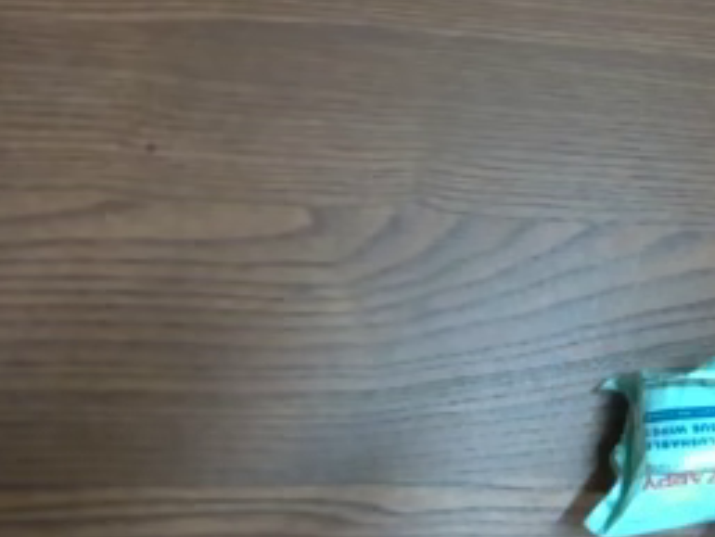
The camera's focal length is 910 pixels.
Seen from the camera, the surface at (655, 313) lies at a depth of 16.5 inches.
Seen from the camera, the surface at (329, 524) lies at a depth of 15.7 inches.
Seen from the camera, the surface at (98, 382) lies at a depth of 16.1 inches.
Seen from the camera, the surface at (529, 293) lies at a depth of 16.5 inches.
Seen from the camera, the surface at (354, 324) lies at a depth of 16.3 inches.
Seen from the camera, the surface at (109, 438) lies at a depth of 15.9 inches.
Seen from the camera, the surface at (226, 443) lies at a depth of 15.9 inches.
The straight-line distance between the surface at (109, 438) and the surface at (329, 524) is 3.9 inches.
